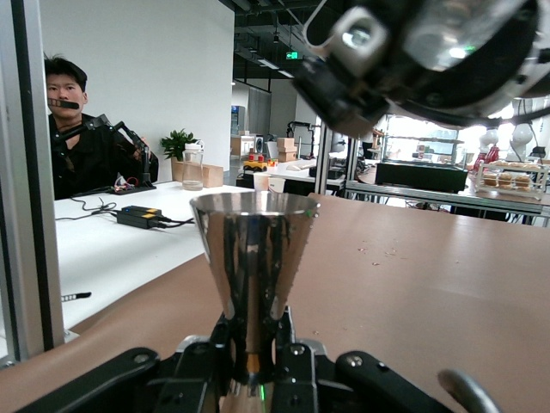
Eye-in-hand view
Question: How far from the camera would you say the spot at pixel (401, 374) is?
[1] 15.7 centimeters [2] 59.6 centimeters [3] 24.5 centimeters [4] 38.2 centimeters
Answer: [4]

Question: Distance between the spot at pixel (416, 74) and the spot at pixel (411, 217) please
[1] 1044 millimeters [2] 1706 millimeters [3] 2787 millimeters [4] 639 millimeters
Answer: [1]

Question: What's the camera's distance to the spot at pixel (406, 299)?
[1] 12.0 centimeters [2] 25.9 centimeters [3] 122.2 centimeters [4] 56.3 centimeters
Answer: [4]

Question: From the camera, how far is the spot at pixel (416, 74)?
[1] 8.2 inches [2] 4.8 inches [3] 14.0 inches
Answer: [1]

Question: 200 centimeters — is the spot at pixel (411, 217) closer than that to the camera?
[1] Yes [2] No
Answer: [1]

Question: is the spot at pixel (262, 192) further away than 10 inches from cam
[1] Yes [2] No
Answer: [2]

